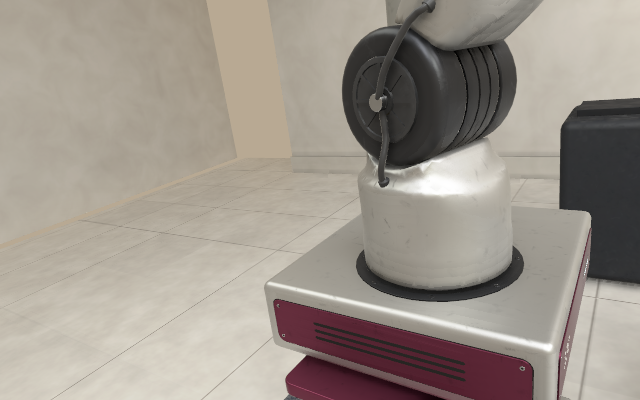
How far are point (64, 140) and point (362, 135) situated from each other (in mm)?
4740

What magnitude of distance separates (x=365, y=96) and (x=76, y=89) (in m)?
4.848

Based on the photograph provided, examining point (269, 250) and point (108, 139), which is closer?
point (269, 250)

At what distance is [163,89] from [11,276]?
2.784 metres

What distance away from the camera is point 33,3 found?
412.5 cm

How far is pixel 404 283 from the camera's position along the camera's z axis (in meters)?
0.422

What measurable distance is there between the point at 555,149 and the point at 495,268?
3580 mm

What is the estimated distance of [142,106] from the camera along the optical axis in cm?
509.0

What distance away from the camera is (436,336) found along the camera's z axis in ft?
1.239

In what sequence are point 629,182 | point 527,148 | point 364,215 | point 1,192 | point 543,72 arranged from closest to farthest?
1. point 364,215
2. point 629,182
3. point 543,72
4. point 527,148
5. point 1,192

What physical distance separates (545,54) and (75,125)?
4.238 meters

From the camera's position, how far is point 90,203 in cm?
466.1

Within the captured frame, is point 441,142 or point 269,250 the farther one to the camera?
point 269,250

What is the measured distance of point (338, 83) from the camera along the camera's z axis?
4.412m

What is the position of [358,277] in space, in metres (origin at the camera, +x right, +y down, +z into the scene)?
(0.039, 0.079, 0.464)

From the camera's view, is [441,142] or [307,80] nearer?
[441,142]

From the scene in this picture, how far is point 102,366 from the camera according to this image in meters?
2.028

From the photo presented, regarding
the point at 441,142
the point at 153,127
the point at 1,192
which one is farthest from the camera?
the point at 153,127

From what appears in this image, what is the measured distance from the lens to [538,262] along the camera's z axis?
0.446 meters

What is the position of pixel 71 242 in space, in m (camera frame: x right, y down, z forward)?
(-2.057, 0.352, 3.780)

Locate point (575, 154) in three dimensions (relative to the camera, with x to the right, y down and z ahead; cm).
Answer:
(111.7, -19.9, 199.7)

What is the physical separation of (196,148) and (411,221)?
5.636m

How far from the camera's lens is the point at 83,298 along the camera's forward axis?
2.723 meters
